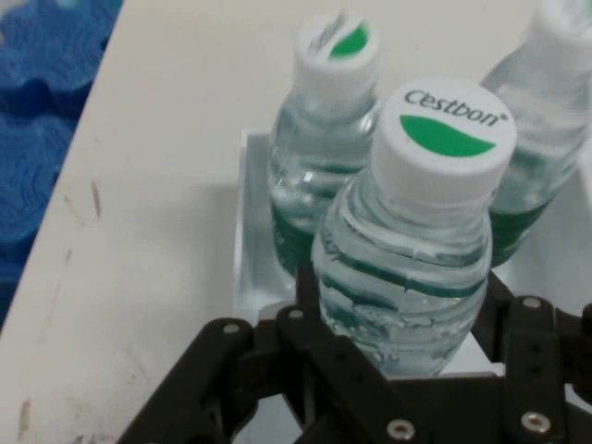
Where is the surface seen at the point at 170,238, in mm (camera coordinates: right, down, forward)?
(-89, 12, 395)

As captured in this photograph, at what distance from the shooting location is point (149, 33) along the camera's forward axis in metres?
0.52

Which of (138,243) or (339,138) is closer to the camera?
(339,138)

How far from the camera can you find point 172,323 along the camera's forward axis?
361 mm

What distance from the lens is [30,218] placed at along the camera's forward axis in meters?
0.44

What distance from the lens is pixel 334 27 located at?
20.6cm

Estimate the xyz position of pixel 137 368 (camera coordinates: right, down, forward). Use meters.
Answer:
(-0.098, 0.091, 0.345)

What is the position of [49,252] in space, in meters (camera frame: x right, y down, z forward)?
(-0.171, 0.021, 0.391)

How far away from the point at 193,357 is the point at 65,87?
466 mm

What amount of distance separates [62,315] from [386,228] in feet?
0.94

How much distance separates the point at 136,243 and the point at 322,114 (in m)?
0.22

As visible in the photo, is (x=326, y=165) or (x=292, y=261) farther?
(x=292, y=261)

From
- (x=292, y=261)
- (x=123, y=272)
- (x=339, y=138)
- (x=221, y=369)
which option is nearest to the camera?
(x=221, y=369)

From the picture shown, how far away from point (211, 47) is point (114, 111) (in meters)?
0.11

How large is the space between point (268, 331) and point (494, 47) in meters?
0.43

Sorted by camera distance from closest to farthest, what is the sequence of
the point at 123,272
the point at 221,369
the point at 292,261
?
the point at 221,369
the point at 292,261
the point at 123,272

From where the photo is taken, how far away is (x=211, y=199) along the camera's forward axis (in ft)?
1.35

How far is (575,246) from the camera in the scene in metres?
0.32

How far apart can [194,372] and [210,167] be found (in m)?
0.32

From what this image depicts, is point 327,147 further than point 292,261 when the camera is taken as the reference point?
No

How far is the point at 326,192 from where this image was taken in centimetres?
24.8

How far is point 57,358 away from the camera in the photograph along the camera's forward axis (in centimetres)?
35.0

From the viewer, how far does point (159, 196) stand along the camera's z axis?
415mm
